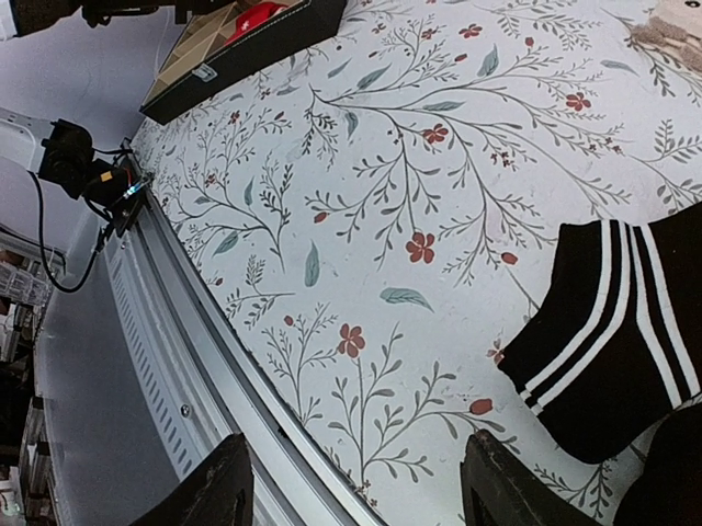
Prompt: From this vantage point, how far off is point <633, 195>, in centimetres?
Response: 14.0 centimetres.

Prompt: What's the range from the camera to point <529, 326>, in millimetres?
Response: 144 millimetres.

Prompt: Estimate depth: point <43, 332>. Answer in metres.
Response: 0.631 metres.

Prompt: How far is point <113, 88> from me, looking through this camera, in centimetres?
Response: 56.9 centimetres.

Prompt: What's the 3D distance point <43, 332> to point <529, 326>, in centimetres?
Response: 92.0 centimetres.

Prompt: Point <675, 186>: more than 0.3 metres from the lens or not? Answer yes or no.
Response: No.

